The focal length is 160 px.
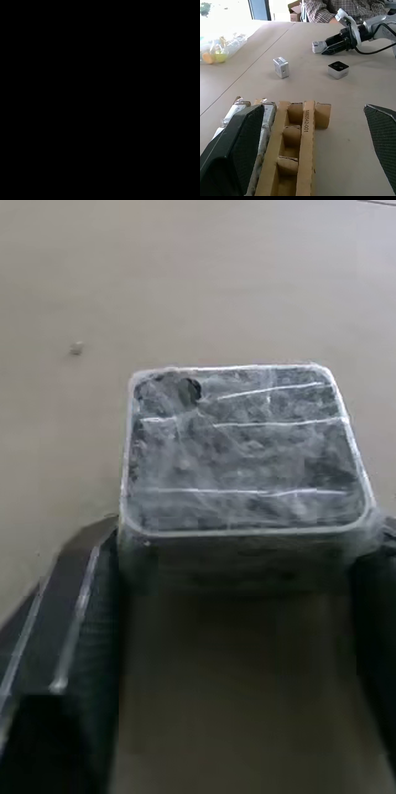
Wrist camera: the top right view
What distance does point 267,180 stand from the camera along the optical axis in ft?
0.576

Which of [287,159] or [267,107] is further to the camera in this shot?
[267,107]

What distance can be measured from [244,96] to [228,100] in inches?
1.35

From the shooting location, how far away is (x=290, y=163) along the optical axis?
190mm

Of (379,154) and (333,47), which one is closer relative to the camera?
(379,154)

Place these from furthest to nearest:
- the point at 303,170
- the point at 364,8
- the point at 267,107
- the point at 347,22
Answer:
1. the point at 364,8
2. the point at 347,22
3. the point at 267,107
4. the point at 303,170

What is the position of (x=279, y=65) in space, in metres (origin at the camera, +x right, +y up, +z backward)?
(-0.042, 0.074, -0.375)

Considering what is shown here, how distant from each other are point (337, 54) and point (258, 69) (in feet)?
0.762

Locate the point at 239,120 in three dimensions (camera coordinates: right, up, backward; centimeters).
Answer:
(-2.7, -1.0, -7.4)

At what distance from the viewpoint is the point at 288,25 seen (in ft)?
2.306

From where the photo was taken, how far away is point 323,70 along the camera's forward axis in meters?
0.411

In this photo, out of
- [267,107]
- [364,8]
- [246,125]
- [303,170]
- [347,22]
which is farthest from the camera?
[364,8]

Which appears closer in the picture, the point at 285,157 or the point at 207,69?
the point at 285,157

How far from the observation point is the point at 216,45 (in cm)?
44.1

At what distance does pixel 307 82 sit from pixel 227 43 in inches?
10.26

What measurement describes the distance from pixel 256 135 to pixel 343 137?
0.643 ft

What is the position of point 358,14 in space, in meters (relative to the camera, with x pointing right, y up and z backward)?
(0.342, 0.478, -0.906)

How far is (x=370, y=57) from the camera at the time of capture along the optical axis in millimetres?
446

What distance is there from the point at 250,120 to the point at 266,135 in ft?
0.464

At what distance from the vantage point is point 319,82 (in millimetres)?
374

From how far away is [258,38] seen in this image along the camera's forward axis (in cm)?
60.3

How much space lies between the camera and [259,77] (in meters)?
0.404

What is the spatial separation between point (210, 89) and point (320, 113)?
27.2 centimetres
